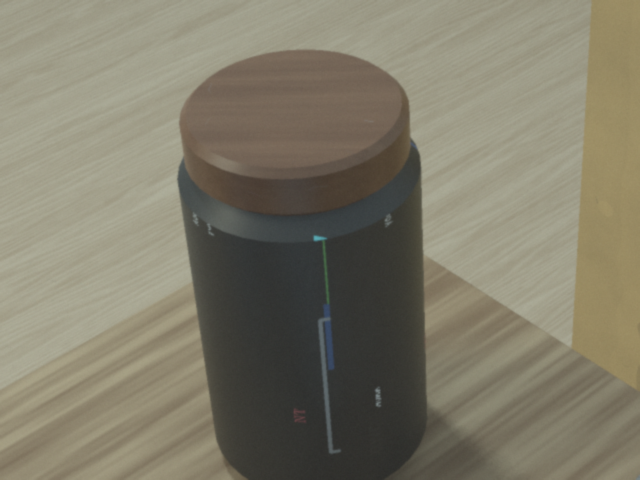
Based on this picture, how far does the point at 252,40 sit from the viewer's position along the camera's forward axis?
2470mm

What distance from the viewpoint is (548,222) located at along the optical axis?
6.665 ft

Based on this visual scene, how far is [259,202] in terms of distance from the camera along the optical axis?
0.374m

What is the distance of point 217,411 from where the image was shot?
439mm

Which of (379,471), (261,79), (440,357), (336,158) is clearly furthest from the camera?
(440,357)

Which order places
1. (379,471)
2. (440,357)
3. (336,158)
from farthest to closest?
1. (440,357)
2. (379,471)
3. (336,158)

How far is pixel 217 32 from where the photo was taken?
2.498 meters

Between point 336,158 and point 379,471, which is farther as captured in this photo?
point 379,471

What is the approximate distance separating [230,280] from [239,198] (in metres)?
0.027

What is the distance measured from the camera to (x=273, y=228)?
14.89 inches

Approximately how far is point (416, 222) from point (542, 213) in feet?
5.485

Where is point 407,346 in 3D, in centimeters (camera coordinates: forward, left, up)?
(41.9, -2.5, -3.0)

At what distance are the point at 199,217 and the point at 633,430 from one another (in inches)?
6.30

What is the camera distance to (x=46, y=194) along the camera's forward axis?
7.078 ft

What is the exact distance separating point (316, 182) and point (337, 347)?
5.4 centimetres

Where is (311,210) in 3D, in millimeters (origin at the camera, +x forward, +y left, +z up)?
(375, 2, 7)

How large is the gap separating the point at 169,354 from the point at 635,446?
156mm

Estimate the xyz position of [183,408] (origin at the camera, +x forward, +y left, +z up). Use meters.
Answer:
(0.477, 0.044, -0.054)

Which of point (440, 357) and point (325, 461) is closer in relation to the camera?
point (325, 461)

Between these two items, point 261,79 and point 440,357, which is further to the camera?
point 440,357

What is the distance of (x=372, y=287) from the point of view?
39.4 centimetres

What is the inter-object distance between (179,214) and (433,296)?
1604mm

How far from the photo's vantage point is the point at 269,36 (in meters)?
2.477
